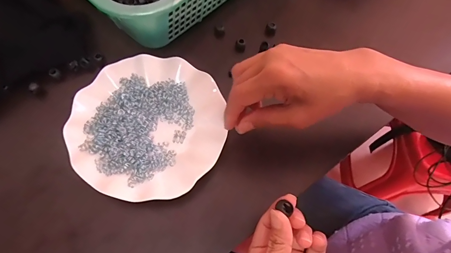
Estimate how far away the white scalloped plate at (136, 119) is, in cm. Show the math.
Edges: (62, 132), (228, 132)
Actual span ≈ 20.2 cm
Apparent span = 228 - 62 = 166 px
Focal length ≈ 280 px
Depth = focal length · actual span / apparent span = 280 · 20.2 / 166 = 34.1 cm
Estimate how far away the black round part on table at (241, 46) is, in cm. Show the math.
Edges: (240, 38), (240, 52)
Actual span ≈ 2.1 cm
Apparent span = 52 - 38 = 14 px
Depth = focal length · actual span / apparent span = 280 · 2.1 / 14 = 42.0 cm
